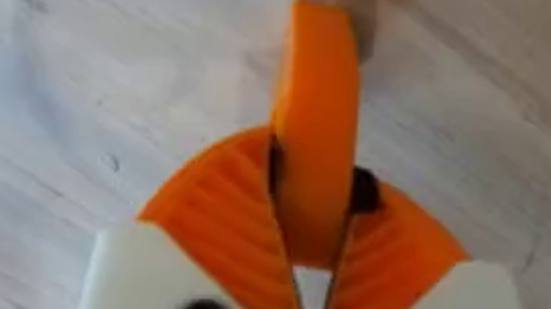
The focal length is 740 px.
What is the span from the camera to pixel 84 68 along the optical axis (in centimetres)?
26.0

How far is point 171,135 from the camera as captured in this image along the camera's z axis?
27.0 centimetres

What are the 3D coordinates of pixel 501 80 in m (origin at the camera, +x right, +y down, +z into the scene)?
(0.077, -0.025, 0.249)

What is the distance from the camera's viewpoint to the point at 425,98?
0.255 metres

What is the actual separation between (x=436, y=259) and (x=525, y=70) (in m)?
0.107

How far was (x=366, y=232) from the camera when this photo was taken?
0.573 feet

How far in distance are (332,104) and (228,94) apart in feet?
0.246

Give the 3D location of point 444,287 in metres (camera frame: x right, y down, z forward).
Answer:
(0.036, 0.029, 0.160)

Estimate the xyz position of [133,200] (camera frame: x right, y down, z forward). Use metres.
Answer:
(-0.054, 0.017, 0.285)

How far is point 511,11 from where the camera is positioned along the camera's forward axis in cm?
23.8

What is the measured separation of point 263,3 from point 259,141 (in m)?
0.072

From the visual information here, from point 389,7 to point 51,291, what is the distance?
180mm

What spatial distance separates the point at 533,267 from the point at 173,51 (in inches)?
6.25

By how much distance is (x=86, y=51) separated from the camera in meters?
0.257

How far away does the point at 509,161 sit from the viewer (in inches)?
10.40

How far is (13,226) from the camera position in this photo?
0.295 m

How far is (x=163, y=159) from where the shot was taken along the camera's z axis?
27.5 centimetres

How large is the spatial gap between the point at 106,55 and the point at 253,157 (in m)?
0.097
